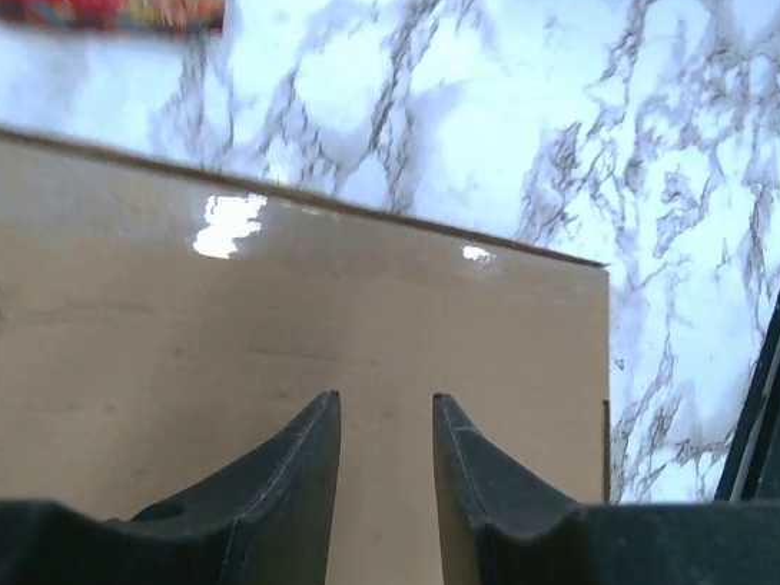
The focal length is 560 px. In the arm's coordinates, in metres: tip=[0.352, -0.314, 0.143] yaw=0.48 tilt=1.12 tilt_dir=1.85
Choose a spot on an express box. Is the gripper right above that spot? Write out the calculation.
Express box: pixel (234, 343)
Where the gripper would land: (297, 425)
Offset right in the picture ~ -0.035 m
Offset up in the picture ~ 0.024 m
Picture right, in the arm's axes = (cos(yaw), sin(yaw)) = (cos(0.48), sin(0.48)) = (0.887, 0.462)
Picture up, in the arm's axes = (-sin(yaw), cos(yaw)) = (-0.462, 0.887)
Move = offset right * picture right + offset up * picture up = -0.035 * (0.887, 0.462) + 0.024 * (-0.462, 0.887) = (-0.042, 0.005) m
Target = tip + move = (0.352, -0.314) + (-0.042, 0.005) = (0.310, -0.309) m
Distance to move = sqrt((-0.042)**2 + 0.005**2) = 0.042 m
Lined up (within 0.02 m)? 0.042 >= 0.02, so no
